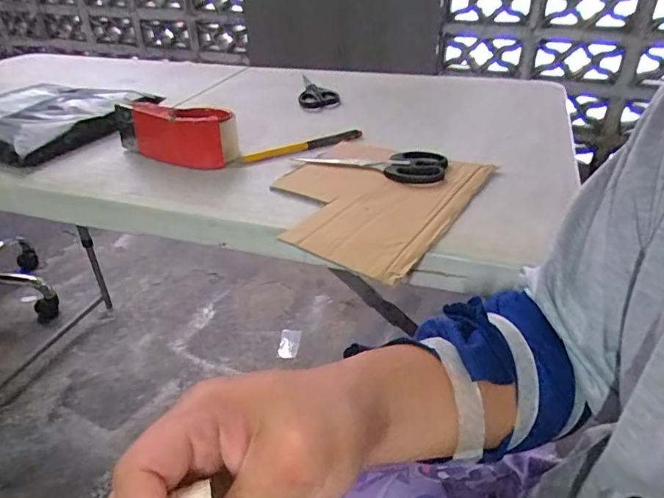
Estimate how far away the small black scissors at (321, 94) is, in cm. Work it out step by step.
Opposite edges: (303, 81), (340, 101)
True size across the view ≈ 7.4 cm
Size in the image = sqrt((340 - 303)^2 + (101 - 81)^2) = 42 px
Focal length ≈ 490 px
Depth = focal length * true size / size in the image = 490 * 7.4 / 42 = 86.3 cm
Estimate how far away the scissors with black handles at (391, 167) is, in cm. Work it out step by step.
Opposite edges: (295, 160), (448, 160)
True size across the view ≈ 17.7 cm
Size in the image = 448 - 295 = 153 px
Depth = focal length * true size / size in the image = 490 * 17.7 / 153 = 56.7 cm
